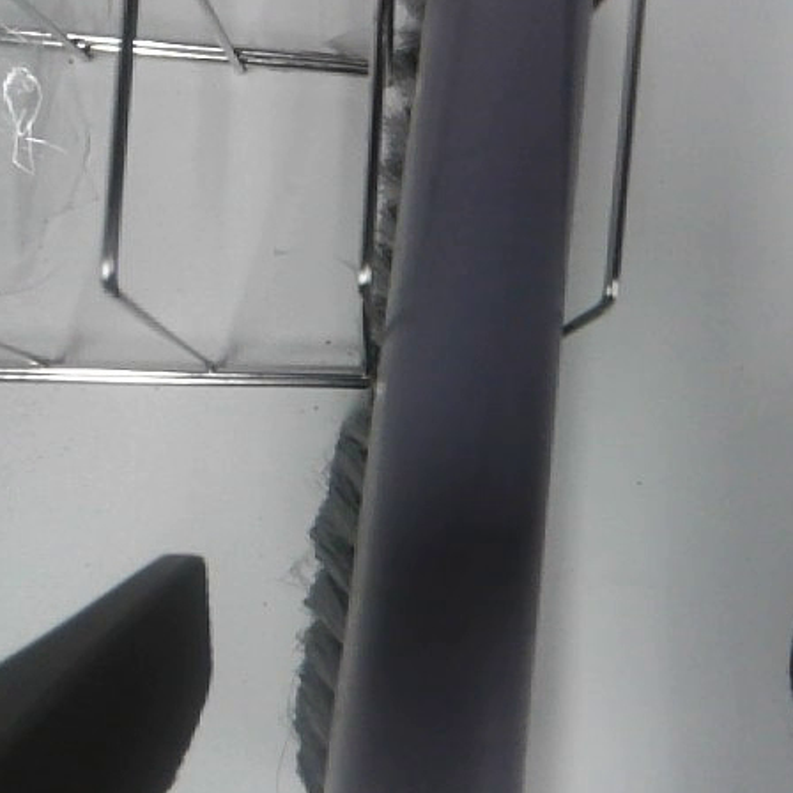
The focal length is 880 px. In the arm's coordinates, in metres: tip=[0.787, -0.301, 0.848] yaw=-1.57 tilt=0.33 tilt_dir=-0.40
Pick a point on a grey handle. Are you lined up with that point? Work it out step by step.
Grey handle: at (468, 346)
Where the gripper would land: (484, 574)
Offset right in the picture ≈ -0.002 m
Offset up in the picture ≈ 0.036 m
Picture right, in the arm's axes = (cos(yaw), sin(yaw)) = (cos(-1.57), sin(-1.57)) = (0.001, -1.000)
Picture up, in the arm's axes = (-sin(yaw), cos(yaw)) = (1.000, 0.001)
Move = offset right × picture right + offset up × picture up = -0.002 × (0.001, -1.000) + 0.036 × (1.000, 0.001) = (0.036, 0.002) m
Target = tip + move = (0.787, -0.301) + (0.036, 0.002) = (0.823, -0.299) m
Length of the move = √(0.036² + 0.002²) = 0.036 m
Lined up (within 0.02 m)? 0.036 ≥ 0.02, so no
